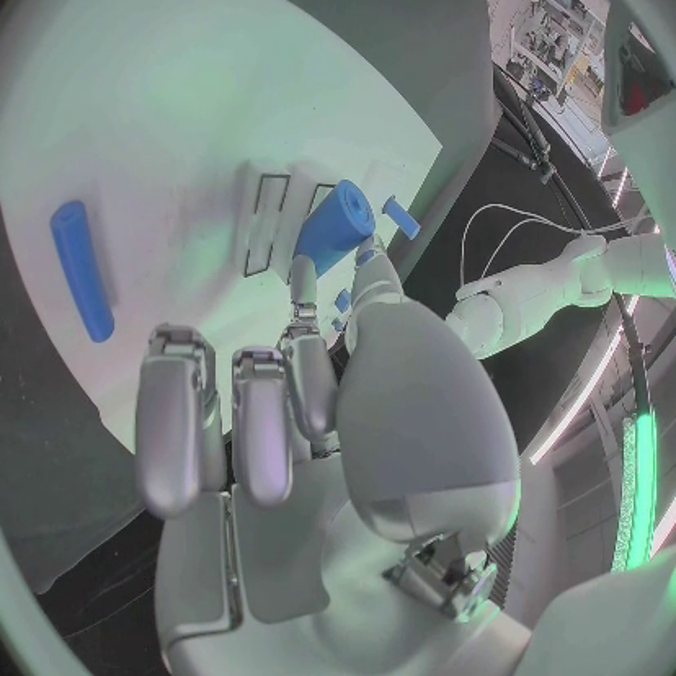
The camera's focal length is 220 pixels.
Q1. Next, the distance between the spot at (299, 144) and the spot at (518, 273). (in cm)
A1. 39.9 centimetres

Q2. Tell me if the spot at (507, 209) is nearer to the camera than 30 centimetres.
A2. no

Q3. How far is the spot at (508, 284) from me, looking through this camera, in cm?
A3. 30.4 centimetres

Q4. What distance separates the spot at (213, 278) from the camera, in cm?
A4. 12.3 centimetres

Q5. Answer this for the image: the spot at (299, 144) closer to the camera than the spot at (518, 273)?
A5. yes

